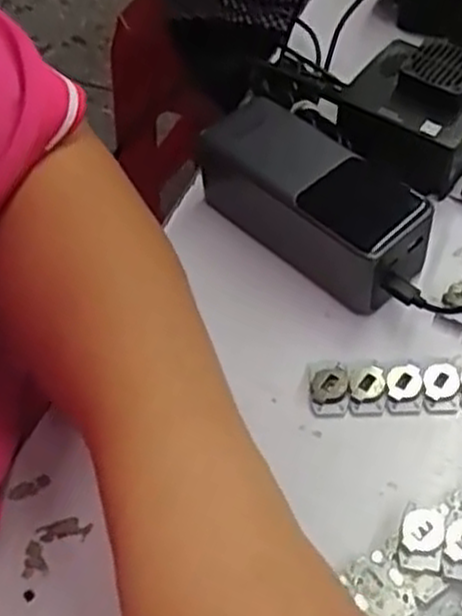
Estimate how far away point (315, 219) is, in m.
0.401
